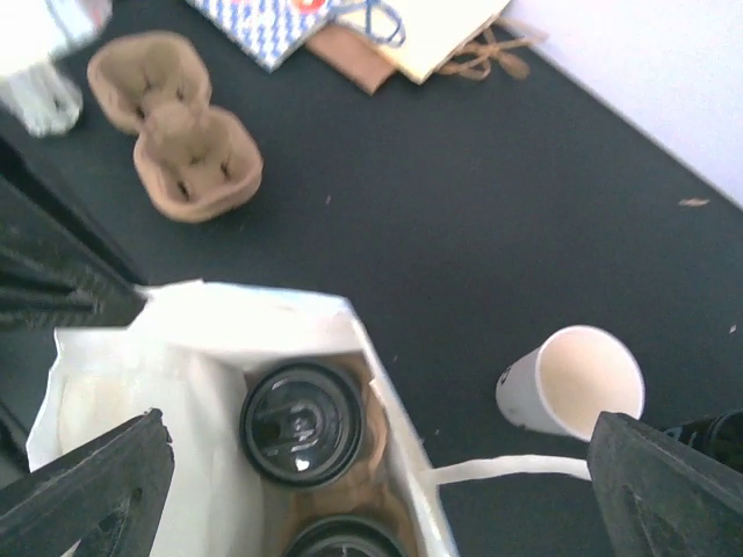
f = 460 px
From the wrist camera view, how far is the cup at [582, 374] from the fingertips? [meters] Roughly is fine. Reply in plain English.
About 0.34 m straight-line.
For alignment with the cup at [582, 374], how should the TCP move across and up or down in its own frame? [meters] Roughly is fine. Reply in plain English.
The in-plane displacement from the gripper axis to the cup at [582, 374] amounts to 0.17 m to the right and 0.17 m down.
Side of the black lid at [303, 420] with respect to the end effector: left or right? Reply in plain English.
Left.
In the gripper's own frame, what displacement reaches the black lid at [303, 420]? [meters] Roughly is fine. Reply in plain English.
Go 0.05 m to the left, 0.16 m down and 0.17 m forward.
